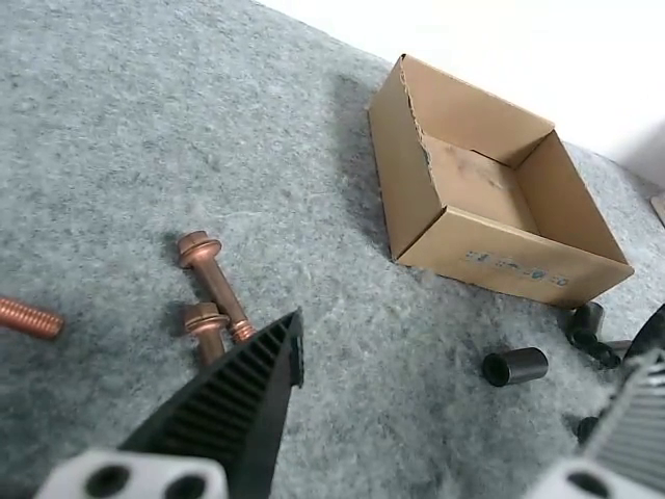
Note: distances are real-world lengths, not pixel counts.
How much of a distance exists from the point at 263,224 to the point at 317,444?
113mm

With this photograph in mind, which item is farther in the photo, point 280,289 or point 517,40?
point 517,40

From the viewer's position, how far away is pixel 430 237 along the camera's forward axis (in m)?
0.257

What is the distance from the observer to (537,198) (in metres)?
0.385

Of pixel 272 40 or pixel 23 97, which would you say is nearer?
pixel 23 97

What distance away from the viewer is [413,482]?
0.199 metres

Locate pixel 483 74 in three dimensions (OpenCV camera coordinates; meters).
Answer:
(0.150, -0.175, 0.470)

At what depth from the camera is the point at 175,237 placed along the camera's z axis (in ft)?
0.710

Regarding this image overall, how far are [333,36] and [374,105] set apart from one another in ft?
0.367

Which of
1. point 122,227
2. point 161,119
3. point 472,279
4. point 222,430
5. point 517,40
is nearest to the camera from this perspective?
point 222,430

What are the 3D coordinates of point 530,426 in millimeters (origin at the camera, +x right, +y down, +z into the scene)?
(105, 94, 250)

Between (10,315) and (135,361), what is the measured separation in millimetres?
44

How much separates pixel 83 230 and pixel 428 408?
0.175 metres

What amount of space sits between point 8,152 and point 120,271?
0.074m

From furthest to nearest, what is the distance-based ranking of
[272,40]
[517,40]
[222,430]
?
[517,40], [272,40], [222,430]

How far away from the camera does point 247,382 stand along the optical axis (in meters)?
0.096

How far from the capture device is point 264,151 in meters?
0.284

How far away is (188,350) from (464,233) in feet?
0.506

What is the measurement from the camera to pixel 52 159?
0.692ft

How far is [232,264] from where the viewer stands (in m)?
0.222

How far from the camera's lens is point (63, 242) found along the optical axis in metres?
0.190

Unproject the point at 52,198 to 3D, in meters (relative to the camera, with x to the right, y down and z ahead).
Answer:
(-0.119, -0.022, 0.199)

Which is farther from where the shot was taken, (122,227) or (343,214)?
(343,214)
